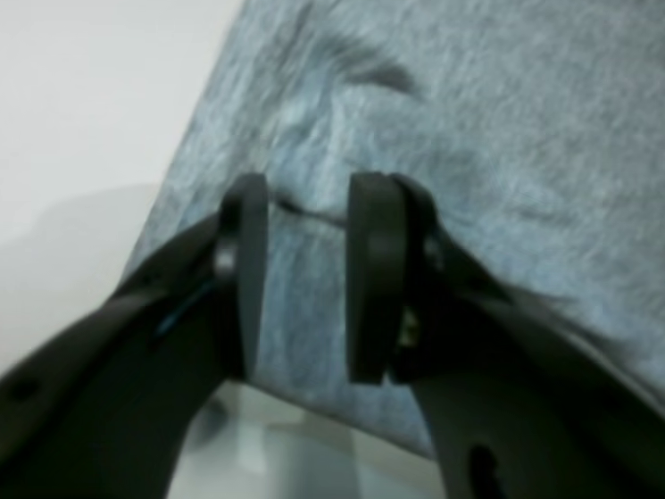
- distance the spot at (436, 491) to the spot at (612, 233) (metres): 0.134
- the spot at (92, 245) distance from lens (metres): 0.137
- the spot at (602, 336) distance to camera (metres): 0.210
- estimated depth of the spot at (436, 491) (metres): 0.185
- estimated depth of the spot at (612, 233) (metres): 0.217
- the spot at (470, 12) camera distance (metres): 0.187
- measured distance the spot at (396, 30) to the spot at (470, 12) (metres): 0.036
- the spot at (396, 30) camera depth (metres): 0.174
